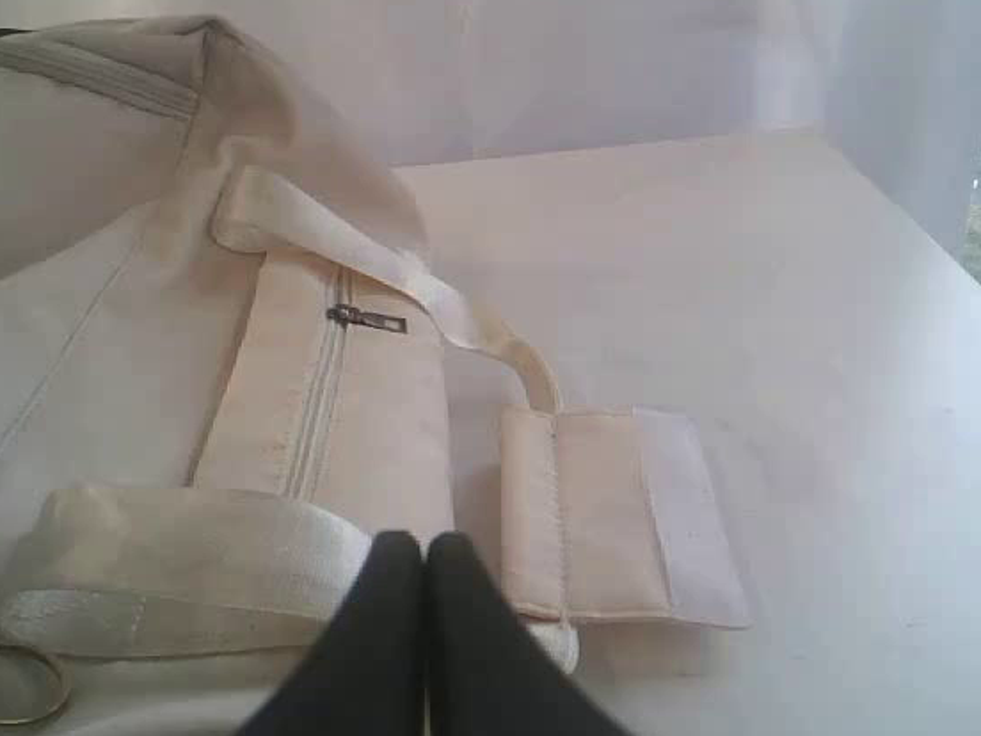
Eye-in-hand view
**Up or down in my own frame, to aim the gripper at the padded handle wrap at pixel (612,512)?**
down

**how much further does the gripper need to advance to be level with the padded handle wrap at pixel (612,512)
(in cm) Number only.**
20.3

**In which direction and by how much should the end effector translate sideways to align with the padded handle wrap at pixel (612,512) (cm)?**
right by 7.9

